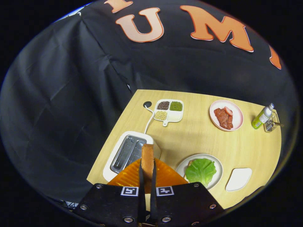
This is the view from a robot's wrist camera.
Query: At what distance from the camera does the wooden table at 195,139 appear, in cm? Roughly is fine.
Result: I'd say 43 centimetres.
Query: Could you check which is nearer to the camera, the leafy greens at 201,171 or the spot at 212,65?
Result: I'd say the leafy greens at 201,171.
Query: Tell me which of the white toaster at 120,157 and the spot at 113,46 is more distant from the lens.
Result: I think the spot at 113,46.
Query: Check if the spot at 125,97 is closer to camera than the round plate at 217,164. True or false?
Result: false
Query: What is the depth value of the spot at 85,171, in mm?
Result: Its depth is about 642 millimetres.
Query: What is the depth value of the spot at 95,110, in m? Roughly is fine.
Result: About 0.89 metres.
